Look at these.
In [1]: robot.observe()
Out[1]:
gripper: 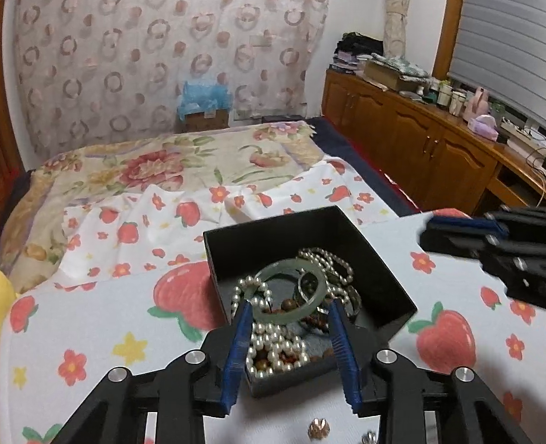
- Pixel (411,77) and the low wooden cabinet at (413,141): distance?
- 16.7 in
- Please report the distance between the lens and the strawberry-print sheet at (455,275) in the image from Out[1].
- 10.3 in
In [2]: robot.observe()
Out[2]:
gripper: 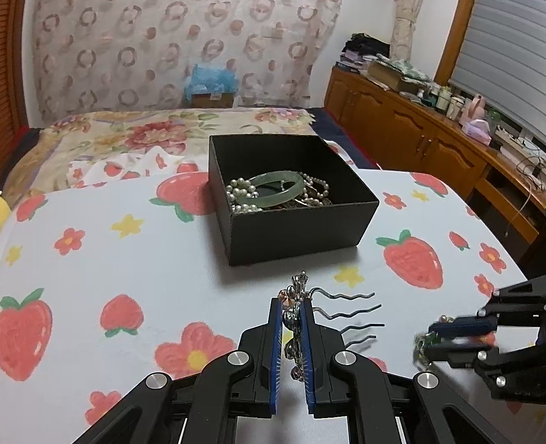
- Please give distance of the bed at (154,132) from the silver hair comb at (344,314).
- 42.3 in
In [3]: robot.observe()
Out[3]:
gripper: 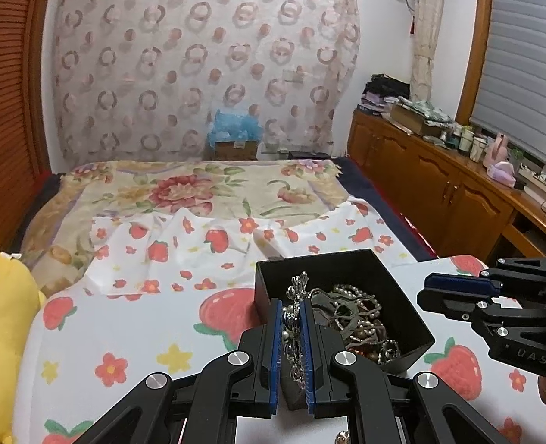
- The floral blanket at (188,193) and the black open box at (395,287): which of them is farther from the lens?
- The floral blanket
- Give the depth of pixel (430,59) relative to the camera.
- 59.2 in
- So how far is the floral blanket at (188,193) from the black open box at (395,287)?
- 36.4 in
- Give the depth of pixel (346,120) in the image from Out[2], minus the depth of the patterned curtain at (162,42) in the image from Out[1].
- 22.0 in
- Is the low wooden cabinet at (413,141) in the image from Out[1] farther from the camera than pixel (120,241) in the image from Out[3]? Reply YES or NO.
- YES
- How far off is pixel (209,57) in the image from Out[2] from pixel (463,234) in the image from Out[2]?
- 77.4 in
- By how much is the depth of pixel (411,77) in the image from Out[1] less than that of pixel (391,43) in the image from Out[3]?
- 17.3 in
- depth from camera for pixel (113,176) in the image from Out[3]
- 40.0 in
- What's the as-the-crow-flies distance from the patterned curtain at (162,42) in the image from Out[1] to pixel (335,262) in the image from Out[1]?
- 73.2 in
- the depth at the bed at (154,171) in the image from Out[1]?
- 36.6 in
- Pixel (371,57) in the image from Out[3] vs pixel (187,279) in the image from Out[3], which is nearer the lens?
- Pixel (187,279) in the image from Out[3]
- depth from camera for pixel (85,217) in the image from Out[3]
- 29.5 in
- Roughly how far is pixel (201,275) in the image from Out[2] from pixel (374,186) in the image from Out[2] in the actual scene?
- 10.3 in
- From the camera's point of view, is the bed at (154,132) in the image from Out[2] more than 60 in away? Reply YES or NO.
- NO
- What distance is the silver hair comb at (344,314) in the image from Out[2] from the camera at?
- 7.6 in
